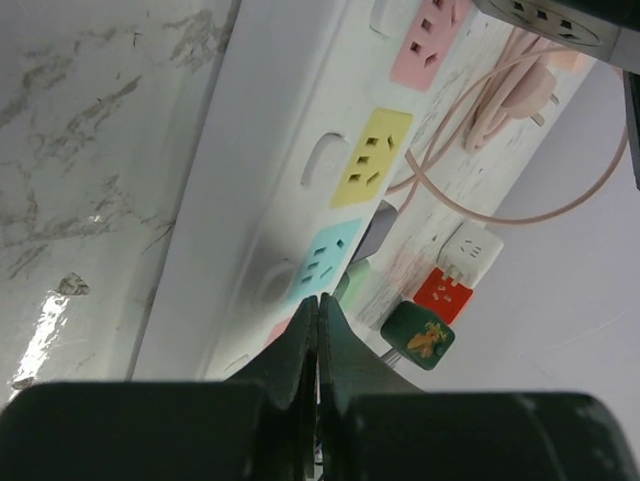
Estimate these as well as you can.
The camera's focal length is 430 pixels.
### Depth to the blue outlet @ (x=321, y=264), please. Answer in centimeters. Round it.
16 cm from the camera.

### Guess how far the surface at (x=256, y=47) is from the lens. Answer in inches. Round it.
Looks like 4 in.

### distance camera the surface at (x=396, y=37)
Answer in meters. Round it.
Roughly 0.11 m from the viewpoint.

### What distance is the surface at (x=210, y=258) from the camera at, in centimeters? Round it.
The camera is 12 cm from the surface at (x=210, y=258).

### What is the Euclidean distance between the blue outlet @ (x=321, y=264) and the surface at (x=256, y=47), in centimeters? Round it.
Close to 8 cm.

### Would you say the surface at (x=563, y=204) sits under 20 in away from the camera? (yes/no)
no

